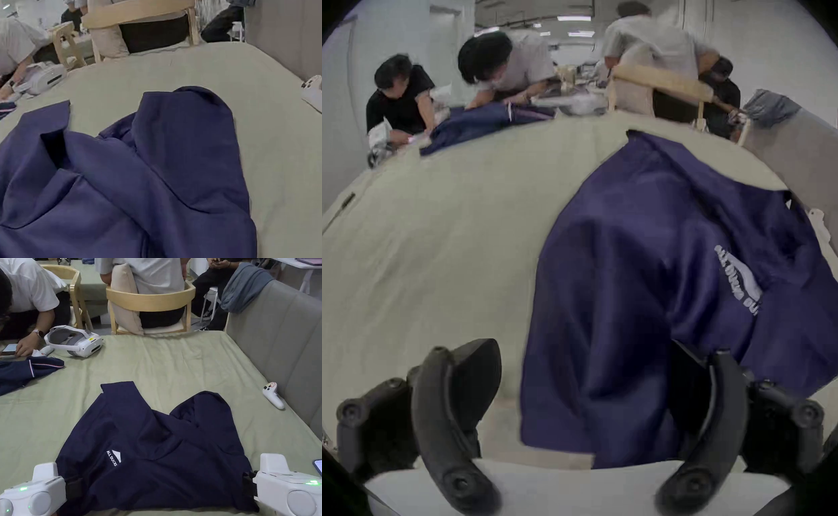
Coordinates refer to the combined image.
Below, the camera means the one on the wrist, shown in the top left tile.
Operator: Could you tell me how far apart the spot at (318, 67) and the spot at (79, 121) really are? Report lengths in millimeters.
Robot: approx. 565 mm
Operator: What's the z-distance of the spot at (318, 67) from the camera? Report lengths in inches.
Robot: approx. 17.2 in
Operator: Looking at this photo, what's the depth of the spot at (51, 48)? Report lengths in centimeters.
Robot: approx. 125.9 cm
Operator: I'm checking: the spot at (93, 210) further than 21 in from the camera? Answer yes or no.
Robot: no
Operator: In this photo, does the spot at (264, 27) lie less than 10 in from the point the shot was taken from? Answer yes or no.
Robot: no
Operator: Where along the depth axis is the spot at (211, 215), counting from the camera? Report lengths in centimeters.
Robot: approx. 20.4 cm
